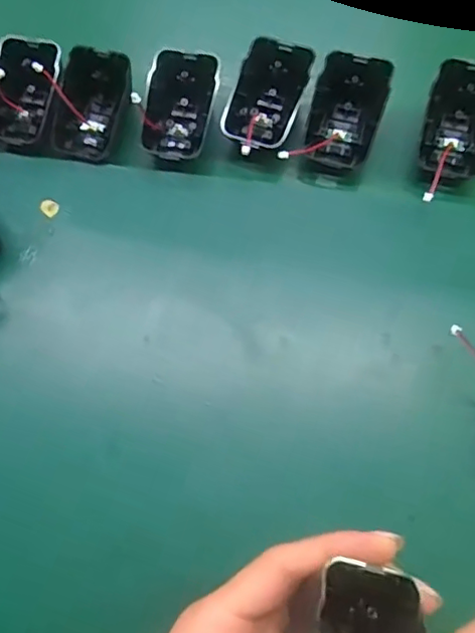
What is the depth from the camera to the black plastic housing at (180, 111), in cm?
37.6
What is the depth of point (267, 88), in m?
0.363
